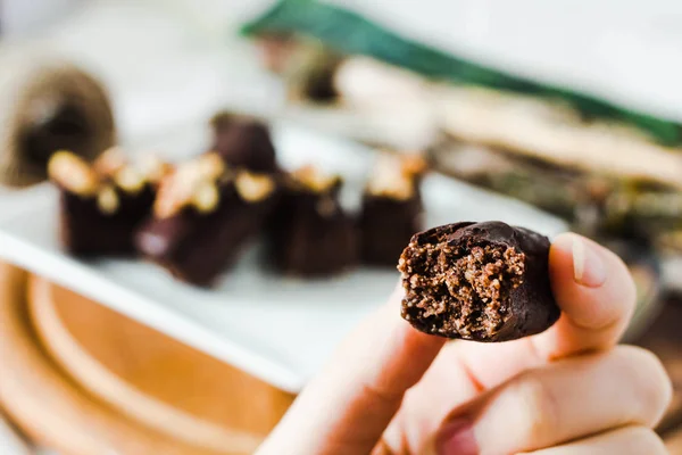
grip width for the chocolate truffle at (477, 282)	3.2cm
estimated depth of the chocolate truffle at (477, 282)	23.7cm
